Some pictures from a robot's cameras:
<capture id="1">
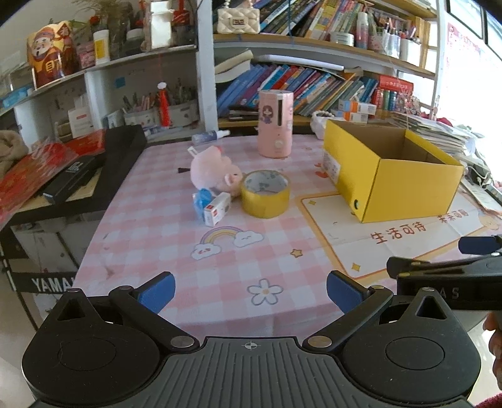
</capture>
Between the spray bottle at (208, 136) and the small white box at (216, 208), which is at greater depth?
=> The spray bottle.
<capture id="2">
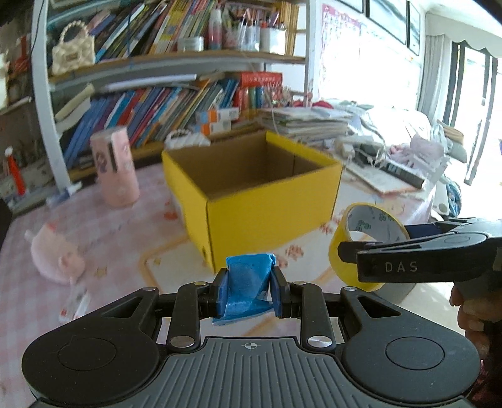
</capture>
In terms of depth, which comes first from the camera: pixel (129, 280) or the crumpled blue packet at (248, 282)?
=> The crumpled blue packet at (248, 282).
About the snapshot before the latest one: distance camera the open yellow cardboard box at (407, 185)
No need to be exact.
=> 321 mm.
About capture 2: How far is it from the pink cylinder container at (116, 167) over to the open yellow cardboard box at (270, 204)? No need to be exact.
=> 318 mm.
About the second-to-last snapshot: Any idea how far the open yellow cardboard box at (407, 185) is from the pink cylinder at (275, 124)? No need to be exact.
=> 319 mm.
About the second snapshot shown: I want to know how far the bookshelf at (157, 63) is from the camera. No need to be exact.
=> 580 mm.
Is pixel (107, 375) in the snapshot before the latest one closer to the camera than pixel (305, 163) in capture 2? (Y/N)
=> Y.
